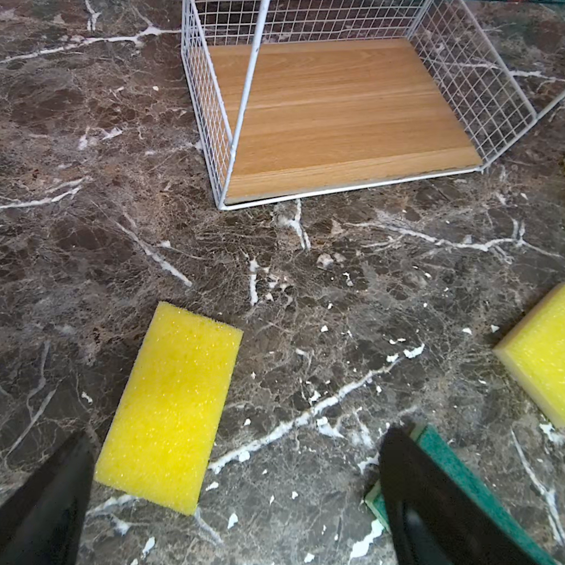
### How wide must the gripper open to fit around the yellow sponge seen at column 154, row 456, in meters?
0.067m.

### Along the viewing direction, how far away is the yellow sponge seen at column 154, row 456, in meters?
0.240m.

